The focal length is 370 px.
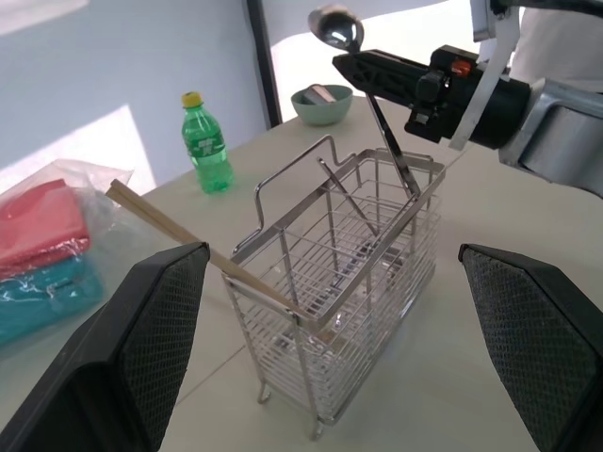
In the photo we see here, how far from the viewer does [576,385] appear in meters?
0.061

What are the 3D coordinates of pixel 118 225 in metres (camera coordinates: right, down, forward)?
(-0.246, -0.003, 0.494)

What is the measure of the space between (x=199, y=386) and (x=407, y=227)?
0.764 feet

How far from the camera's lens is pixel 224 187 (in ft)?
2.044

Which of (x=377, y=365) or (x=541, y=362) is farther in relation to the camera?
(x=377, y=365)

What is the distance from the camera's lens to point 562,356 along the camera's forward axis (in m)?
0.064

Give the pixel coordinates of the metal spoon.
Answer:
(383,126)

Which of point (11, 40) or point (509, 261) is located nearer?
point (509, 261)

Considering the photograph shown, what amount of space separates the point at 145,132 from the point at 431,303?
2.402 ft

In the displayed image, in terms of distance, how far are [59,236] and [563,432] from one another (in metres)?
0.468

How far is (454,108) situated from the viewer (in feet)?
0.799

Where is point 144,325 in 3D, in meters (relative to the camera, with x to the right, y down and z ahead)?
(-0.027, 0.017, 0.064)

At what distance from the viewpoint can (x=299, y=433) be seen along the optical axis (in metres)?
0.292

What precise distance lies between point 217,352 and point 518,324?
330 millimetres

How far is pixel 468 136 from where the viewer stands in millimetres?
243

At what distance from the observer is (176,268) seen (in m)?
0.079

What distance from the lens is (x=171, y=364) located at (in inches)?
2.90

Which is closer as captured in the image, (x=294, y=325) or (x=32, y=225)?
(x=294, y=325)
